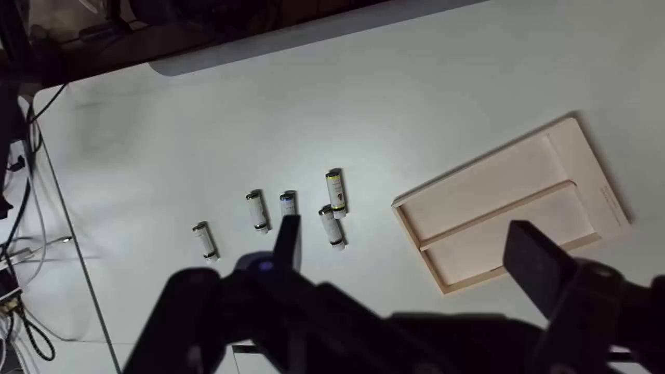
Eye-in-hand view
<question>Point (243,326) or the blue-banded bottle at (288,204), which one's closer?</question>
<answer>point (243,326)</answer>
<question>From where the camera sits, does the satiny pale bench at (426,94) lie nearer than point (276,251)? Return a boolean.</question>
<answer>false</answer>
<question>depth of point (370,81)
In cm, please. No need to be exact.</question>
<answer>~60 centimeters</answer>
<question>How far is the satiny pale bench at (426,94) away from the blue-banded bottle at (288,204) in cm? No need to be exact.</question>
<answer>~30 centimeters</answer>
